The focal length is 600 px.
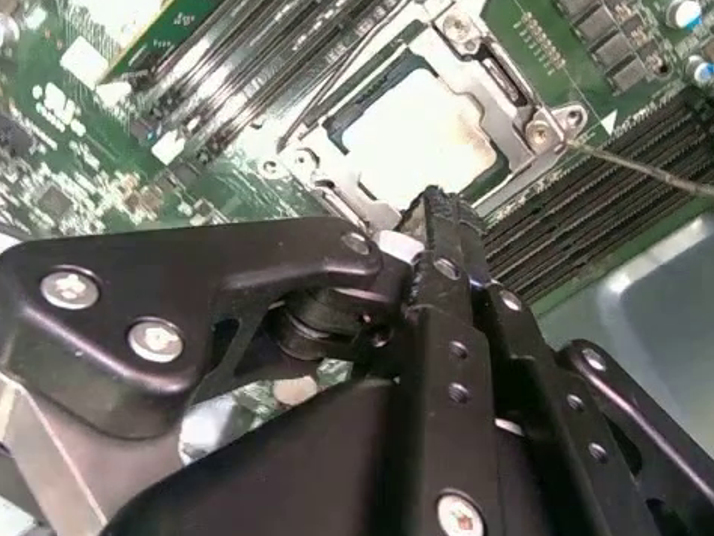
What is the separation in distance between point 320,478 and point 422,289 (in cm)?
4.9

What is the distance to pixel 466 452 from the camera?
7.1cm

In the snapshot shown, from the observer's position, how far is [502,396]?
10.1 centimetres

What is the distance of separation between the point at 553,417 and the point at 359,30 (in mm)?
149

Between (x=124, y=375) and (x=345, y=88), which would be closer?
(x=124, y=375)

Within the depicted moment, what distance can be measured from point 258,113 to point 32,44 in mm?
78

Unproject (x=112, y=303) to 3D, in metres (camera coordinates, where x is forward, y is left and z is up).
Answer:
(0.073, 0.029, -0.004)

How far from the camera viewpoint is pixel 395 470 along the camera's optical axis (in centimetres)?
6.8

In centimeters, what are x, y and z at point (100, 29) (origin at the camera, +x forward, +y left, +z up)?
(20.1, 8.4, 7.9)

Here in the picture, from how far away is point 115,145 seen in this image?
22.2cm

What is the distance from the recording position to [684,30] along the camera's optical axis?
185 millimetres

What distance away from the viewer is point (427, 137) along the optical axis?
0.203 metres

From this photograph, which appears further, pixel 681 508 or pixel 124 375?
pixel 681 508

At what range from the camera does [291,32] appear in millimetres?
194

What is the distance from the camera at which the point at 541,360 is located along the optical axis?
0.330ft

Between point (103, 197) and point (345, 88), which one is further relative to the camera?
point (103, 197)

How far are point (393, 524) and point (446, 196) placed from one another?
0.372 ft

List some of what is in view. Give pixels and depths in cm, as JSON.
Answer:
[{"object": "cpu cover", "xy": [499, 79], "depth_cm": 19.3}, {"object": "thin metal rod", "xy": [657, 173], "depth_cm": 20.6}]
